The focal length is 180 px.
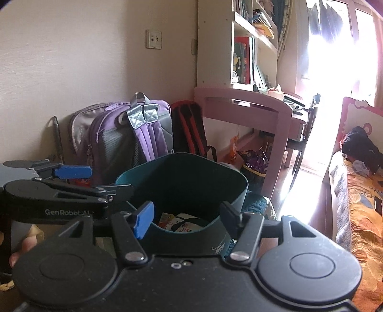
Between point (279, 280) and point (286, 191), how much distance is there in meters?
1.64

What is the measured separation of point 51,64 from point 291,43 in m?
1.97

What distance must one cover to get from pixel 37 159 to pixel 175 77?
2.188ft

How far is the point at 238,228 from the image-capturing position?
0.09 metres

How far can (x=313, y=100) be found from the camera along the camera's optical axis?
38.31 inches

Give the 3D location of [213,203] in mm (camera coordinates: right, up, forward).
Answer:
(66, -100, 436)

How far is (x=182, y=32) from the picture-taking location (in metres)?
0.69

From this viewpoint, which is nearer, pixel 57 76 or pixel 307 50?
pixel 57 76

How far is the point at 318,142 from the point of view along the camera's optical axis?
1534mm

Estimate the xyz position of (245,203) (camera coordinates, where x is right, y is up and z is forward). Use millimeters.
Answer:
(246, -164, 706)

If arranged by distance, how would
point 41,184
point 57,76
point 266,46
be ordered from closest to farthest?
point 41,184 → point 57,76 → point 266,46

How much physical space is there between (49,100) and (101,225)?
525 mm

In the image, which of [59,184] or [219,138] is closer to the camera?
[59,184]

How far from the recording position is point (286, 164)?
1802 mm

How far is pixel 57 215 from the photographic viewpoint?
94 mm

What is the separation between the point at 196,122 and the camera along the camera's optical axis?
848 millimetres

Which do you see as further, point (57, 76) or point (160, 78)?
point (160, 78)

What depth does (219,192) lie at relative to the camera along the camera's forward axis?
0.41 meters

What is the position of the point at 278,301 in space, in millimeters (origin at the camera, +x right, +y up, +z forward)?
(27, -40, 35)

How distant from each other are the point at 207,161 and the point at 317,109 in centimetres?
121.1

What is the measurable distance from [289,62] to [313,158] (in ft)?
3.52

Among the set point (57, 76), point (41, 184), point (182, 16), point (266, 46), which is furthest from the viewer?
point (266, 46)

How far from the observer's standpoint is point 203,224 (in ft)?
1.38
